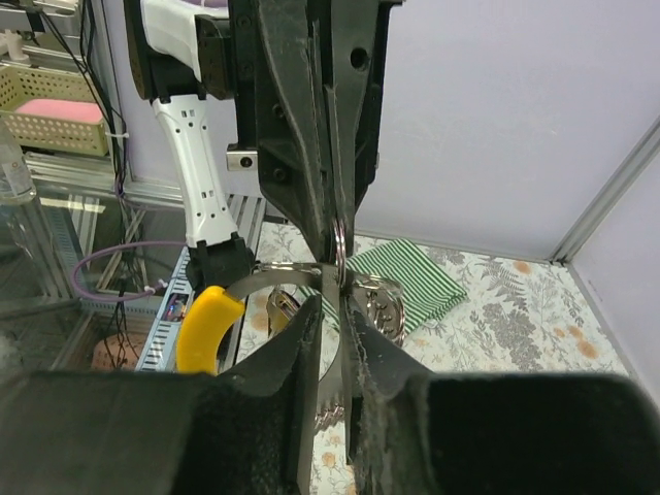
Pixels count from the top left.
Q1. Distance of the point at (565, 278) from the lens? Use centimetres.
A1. roughly 89.7 centimetres

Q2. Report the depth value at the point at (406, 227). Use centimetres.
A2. roughly 93.6 centimetres

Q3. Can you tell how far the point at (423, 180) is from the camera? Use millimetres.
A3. roughly 850 millimetres

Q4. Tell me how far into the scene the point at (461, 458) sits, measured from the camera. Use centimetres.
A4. roughly 3.0 centimetres

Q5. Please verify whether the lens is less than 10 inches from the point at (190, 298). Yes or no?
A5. no

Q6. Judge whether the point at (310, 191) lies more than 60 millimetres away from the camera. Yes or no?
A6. yes

